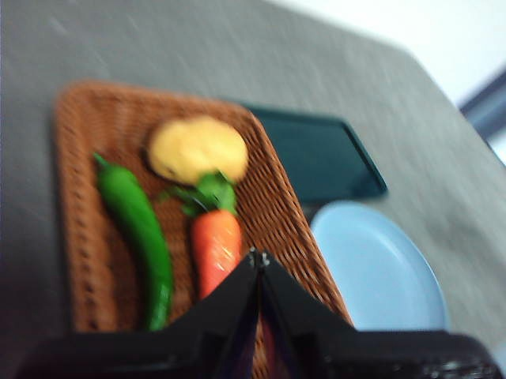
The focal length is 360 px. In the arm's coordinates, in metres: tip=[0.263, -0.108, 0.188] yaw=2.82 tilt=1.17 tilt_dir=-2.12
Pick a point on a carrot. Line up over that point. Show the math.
Carrot: at (216, 247)
Spot straight below the gripper: below the image
Offset right in the image ≈ 0.028 m
Offset up in the image ≈ 0.090 m
Image right, in the arm's axes = (cos(yaw), sin(yaw)) = (cos(2.82), sin(2.82)) = (-0.949, 0.316)
Image up, in the arm's axes = (-sin(yaw), cos(yaw)) = (-0.316, -0.949)
Move = offset right × image right + offset up × image up = 0.028 × (-0.949, 0.316) + 0.090 × (-0.316, -0.949) = (-0.055, -0.077) m
Target = tip + move = (0.263, -0.108) + (-0.055, -0.077) = (0.208, -0.185) m
Length of the move = √((-0.055)² + (-0.077)²) = 0.095 m
Lined up to begin with (within 0.02 m)? 0.095 ≥ 0.02, so no
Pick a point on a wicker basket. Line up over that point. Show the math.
Wicker basket: at (75, 189)
Spot straight below the gripper: below the image
Offset right in the image ≈ -0.079 m
Offset up in the image ≈ 0.092 m
Image right, in the arm's axes = (cos(yaw), sin(yaw)) = (cos(2.82), sin(2.82)) = (-0.949, 0.316)
Image up, in the arm's axes = (-sin(yaw), cos(yaw)) = (-0.316, -0.949)
Move = offset right × image right + offset up × image up = -0.079 × (-0.949, 0.316) + 0.092 × (-0.316, -0.949) = (0.046, -0.112) m
Target = tip + move = (0.263, -0.108) + (0.046, -0.112) = (0.309, -0.220) m
Length of the move = √(0.046² + (-0.112)²) = 0.121 m
Lined up to begin with (within 0.02 m)? 0.121 ≥ 0.02, so no
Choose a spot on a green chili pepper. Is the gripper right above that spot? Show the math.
Green chili pepper: at (141, 229)
Spot straight below the gripper: below the image
Offset right in the image ≈ -0.030 m
Offset up in the image ≈ 0.090 m
Image right, in the arm's axes = (cos(yaw), sin(yaw)) = (cos(2.82), sin(2.82)) = (-0.949, 0.316)
Image up, in the arm's axes = (-sin(yaw), cos(yaw)) = (-0.316, -0.949)
Move = offset right × image right + offset up × image up = -0.030 × (-0.949, 0.316) + 0.090 × (-0.316, -0.949) = (0.000, -0.095) m
Target = tip + move = (0.263, -0.108) + (0.000, -0.095) = (0.263, -0.203) m
Length of the move = √(0.000² + (-0.095)²) = 0.095 m
Lined up (within 0.02 m)? 0.095 ≥ 0.02, so no
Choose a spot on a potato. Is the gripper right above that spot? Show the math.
Potato: at (198, 148)
Spot straight below the gripper: below the image
Offset right in the image ≈ -0.006 m
Offset up in the image ≈ 0.167 m
Image right, in the arm's axes = (cos(yaw), sin(yaw)) = (cos(2.82), sin(2.82)) = (-0.949, 0.316)
Image up, in the arm's axes = (-sin(yaw), cos(yaw)) = (-0.316, -0.949)
Move = offset right × image right + offset up × image up = -0.006 × (-0.949, 0.316) + 0.167 × (-0.316, -0.949) = (-0.047, -0.160) m
Target = tip + move = (0.263, -0.108) + (-0.047, -0.160) = (0.216, -0.268) m
Length of the move = √((-0.047)² + (-0.160)²) = 0.167 m
Lined up (within 0.02 m)? 0.167 ≥ 0.02, so no
